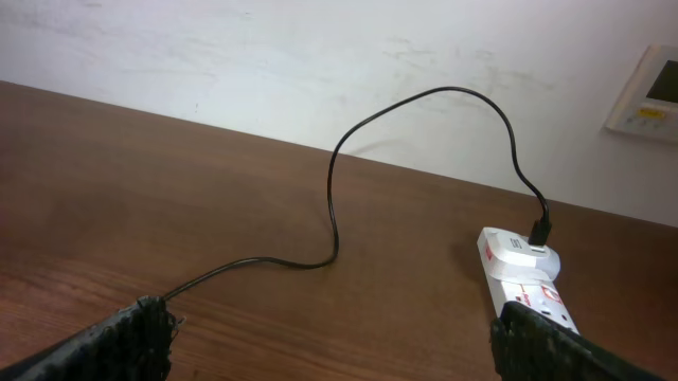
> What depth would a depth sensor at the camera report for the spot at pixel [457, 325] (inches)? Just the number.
12.7
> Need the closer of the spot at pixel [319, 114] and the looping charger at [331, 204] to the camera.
looping charger at [331, 204]
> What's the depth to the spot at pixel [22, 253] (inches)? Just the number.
12.3
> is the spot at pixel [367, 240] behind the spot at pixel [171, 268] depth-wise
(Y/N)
Y
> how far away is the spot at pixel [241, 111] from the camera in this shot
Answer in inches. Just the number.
25.0
